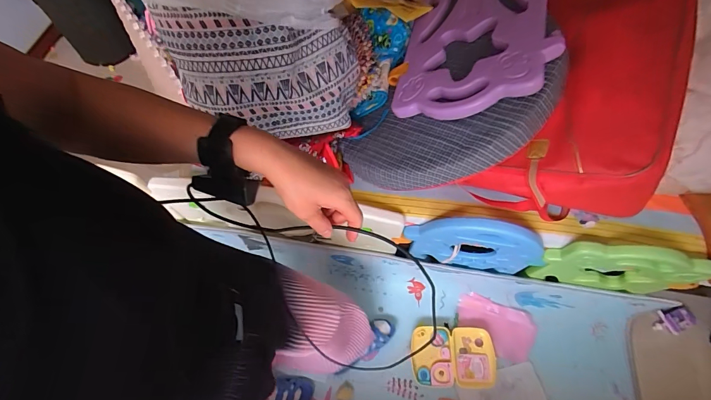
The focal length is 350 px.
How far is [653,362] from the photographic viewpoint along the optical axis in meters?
1.385

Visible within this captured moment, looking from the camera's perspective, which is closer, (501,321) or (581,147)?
(581,147)

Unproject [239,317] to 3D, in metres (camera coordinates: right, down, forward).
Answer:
(-0.123, 0.124, 0.375)

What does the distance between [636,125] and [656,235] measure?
0.417 metres

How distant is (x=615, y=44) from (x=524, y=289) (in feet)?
2.597

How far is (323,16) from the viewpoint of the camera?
29.21 inches

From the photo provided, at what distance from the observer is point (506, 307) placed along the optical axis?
133.3 centimetres

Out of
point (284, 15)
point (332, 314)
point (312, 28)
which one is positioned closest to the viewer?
point (284, 15)

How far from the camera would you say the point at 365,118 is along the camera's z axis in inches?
39.64

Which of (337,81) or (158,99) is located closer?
(158,99)

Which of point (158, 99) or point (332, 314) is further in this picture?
point (332, 314)

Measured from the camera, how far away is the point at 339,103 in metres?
0.840

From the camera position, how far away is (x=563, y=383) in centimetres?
128.0

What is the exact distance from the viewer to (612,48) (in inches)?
28.38

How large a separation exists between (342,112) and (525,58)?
417 millimetres

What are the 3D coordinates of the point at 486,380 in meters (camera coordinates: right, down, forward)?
(0.439, 0.607, 1.191)

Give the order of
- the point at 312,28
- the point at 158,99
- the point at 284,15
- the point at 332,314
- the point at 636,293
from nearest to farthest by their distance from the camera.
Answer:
the point at 158,99 → the point at 284,15 → the point at 312,28 → the point at 332,314 → the point at 636,293

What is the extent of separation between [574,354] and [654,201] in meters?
0.660

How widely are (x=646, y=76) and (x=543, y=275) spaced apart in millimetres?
617

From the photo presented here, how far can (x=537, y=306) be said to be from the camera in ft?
4.350

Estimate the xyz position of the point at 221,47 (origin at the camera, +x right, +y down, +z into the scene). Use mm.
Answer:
(-257, -292, 680)

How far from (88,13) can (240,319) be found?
6.428 feet

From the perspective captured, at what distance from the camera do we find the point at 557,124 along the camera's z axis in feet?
2.528
